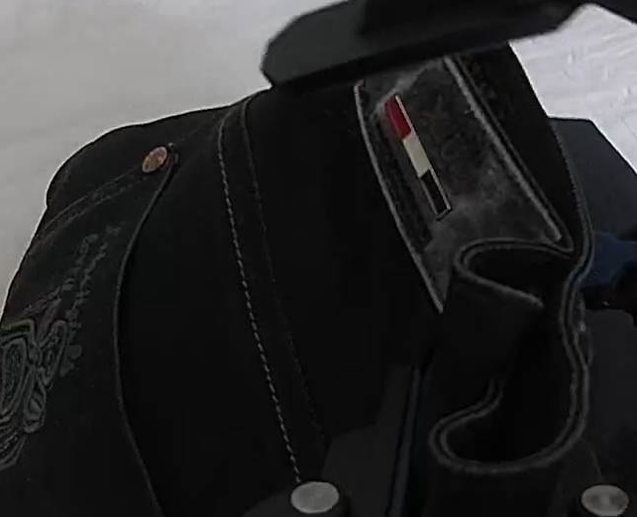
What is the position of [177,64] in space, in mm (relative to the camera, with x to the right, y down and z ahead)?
(-95, -122, 374)

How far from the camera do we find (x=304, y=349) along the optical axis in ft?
0.507

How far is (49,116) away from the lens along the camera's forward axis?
351 millimetres

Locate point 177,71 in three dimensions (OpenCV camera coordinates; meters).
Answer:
(-0.093, -0.115, 0.369)

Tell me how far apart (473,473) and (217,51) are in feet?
1.180

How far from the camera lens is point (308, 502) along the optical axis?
0.081m

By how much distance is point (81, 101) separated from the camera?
356mm

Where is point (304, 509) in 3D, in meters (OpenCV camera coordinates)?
(-0.003, 0.035, 0.080)

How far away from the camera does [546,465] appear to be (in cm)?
6.8

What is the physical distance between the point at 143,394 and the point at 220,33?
0.302 metres

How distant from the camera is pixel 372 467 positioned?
3.51 inches

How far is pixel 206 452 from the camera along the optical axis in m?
0.147

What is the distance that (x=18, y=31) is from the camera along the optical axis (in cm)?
43.7

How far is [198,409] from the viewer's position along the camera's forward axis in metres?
0.154

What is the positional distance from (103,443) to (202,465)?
32mm
